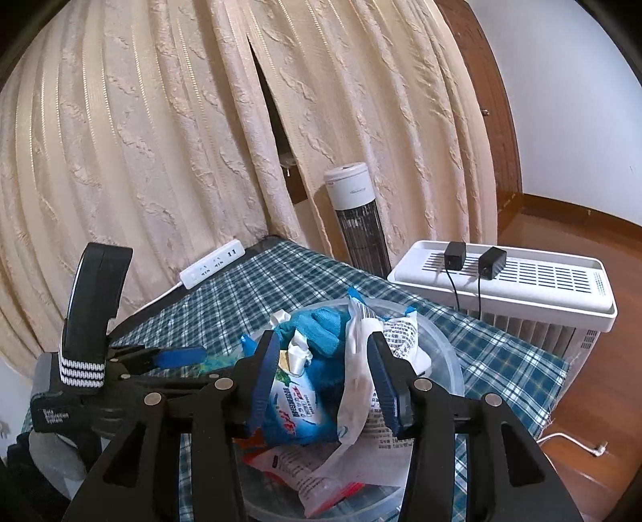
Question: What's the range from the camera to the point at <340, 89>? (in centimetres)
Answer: The camera sees the point at <340, 89> at a depth of 53.7 centimeters.

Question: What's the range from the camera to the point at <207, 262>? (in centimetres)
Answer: The camera sees the point at <207, 262> at a depth of 58.6 centimeters.

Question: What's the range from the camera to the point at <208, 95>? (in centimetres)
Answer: The camera sees the point at <208, 95> at a depth of 46.9 centimeters.

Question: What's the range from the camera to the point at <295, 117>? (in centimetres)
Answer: The camera sees the point at <295, 117> at a depth of 58.7 centimeters.

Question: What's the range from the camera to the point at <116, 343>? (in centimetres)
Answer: The camera sees the point at <116, 343> at a depth of 44.8 centimeters.

